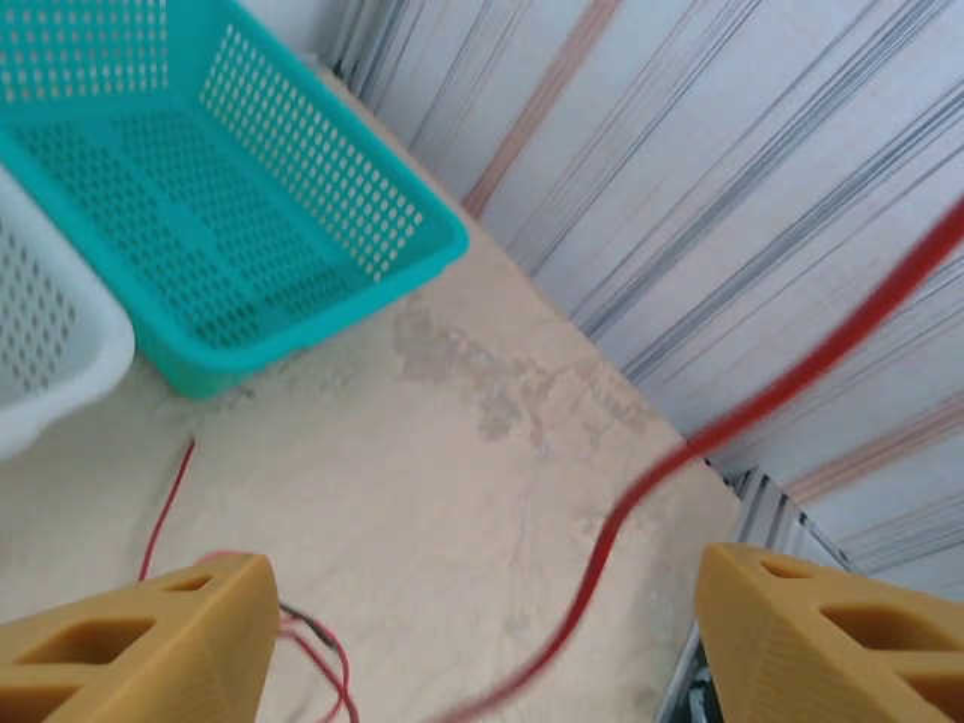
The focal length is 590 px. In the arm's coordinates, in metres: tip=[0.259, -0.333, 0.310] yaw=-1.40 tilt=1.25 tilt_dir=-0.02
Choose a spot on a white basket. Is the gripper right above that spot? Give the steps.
White basket: at (65, 330)
Spot straight below the gripper: below the picture
Offset right in the picture ≈ -0.129 m
Offset up in the picture ≈ 0.175 m
Picture right, in the arm's axes = (cos(yaw), sin(yaw)) = (cos(-1.40), sin(-1.40)) = (0.170, -0.985)
Picture up, in the arm's axes = (-sin(yaw), cos(yaw)) = (0.985, 0.170)
Move = offset right * picture right + offset up * picture up = -0.129 * (0.170, -0.985) + 0.175 * (0.985, 0.170) = (0.150, 0.157) m
Target = tip + move = (0.259, -0.333) + (0.150, 0.157) = (0.409, -0.176) m
Distance to move = sqrt(0.150^2 + 0.157^2) = 0.217 m
Lined up (within 0.02 m)? 0.217 >= 0.02, so no
